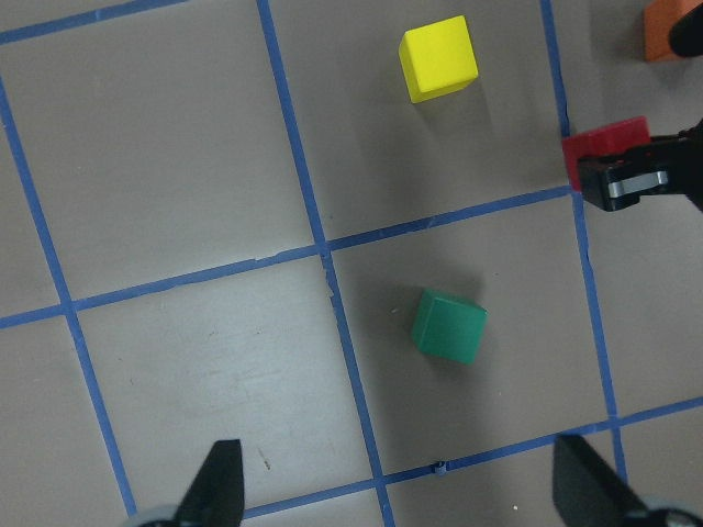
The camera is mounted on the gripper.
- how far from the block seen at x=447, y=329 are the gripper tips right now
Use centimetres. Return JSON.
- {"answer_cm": 28.4}
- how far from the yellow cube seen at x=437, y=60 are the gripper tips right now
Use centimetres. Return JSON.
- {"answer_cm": 33.5}
